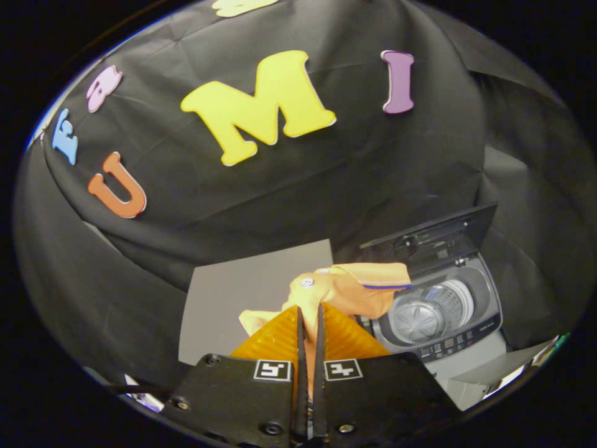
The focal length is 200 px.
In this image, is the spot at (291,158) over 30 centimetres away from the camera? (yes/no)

yes

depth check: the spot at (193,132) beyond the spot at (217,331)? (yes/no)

yes

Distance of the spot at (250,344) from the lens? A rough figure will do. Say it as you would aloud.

eight centimetres

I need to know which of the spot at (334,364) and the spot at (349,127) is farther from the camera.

the spot at (349,127)

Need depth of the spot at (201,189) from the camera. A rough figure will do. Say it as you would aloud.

sixty-three centimetres

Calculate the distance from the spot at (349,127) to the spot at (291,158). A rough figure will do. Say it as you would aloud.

twenty-one centimetres

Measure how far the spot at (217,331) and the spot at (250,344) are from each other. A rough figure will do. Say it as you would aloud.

thirty centimetres

